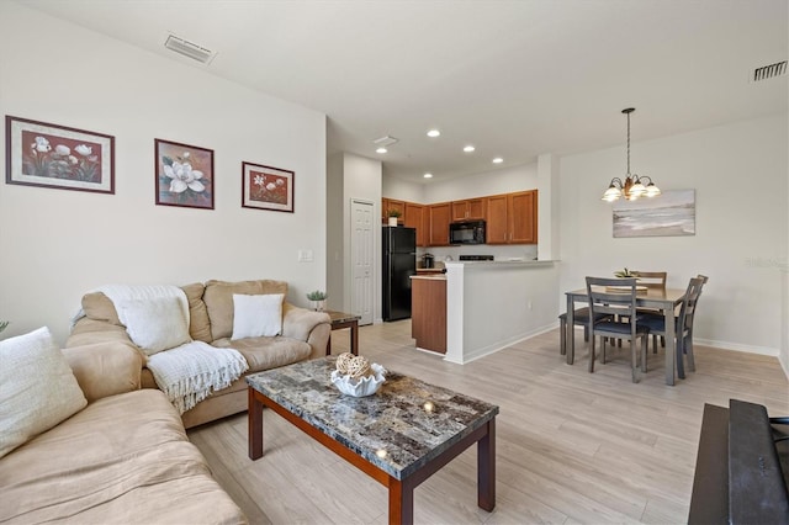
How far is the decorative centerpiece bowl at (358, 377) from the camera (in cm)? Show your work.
Edges: (330, 374), (386, 374)
Real size: about 26.5 cm
Size in pixels = 386 - 330 = 56 px
Focal length: about 340 px
Depth = focal length * real size / size in pixels = 340 * 26.5 / 56 = 160.9 cm
